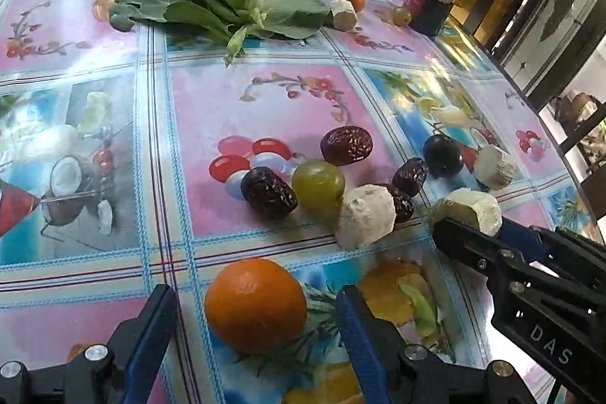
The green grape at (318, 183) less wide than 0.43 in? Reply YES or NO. NO.
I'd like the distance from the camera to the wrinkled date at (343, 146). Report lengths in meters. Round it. Estimated at 0.15 m.
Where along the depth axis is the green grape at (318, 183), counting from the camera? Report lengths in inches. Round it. The depth is 5 in.
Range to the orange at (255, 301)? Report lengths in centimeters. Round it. Maybe 9 cm.
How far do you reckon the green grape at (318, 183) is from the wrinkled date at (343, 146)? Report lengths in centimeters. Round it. approx 3 cm
